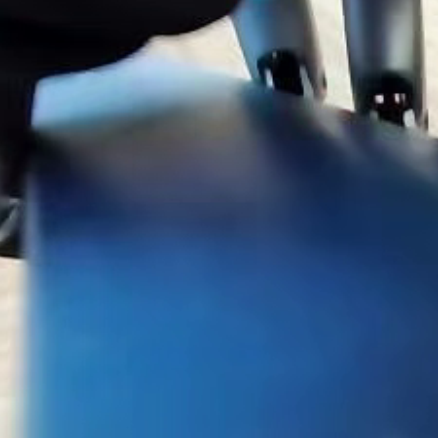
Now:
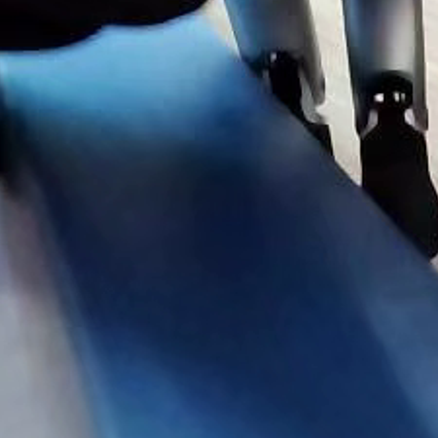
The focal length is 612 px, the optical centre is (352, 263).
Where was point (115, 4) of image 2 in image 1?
on the gripper
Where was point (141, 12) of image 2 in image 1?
on the gripper
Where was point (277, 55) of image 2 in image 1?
on the gripper
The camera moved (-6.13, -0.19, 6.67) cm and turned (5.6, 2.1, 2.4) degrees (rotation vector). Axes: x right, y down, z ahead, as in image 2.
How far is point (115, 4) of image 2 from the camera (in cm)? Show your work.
Match in image 1: it moves with the camera, so can't triangulate
Depth by eye ~ 7.1 cm
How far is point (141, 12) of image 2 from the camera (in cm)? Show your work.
Match in image 1: it moves with the camera, so can't triangulate
Depth by eye ~ 7.3 cm
